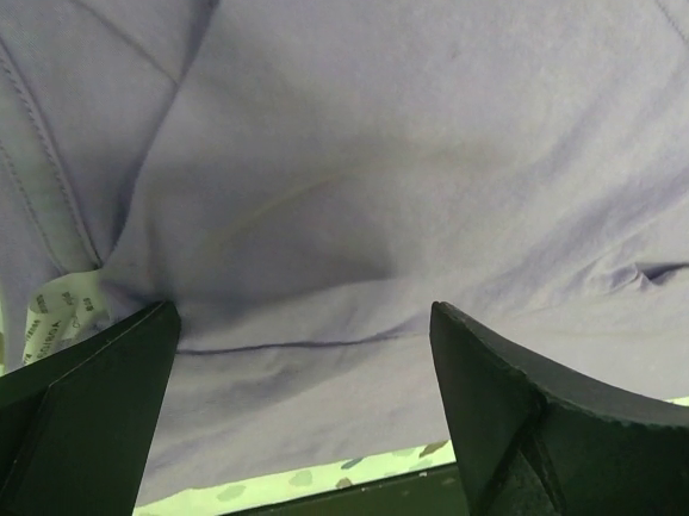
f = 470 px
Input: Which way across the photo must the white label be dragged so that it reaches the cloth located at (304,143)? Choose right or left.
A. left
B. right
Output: B.
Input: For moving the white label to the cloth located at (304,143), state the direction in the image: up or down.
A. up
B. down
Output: A.
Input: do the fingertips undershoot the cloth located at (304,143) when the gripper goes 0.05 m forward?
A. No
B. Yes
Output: A.
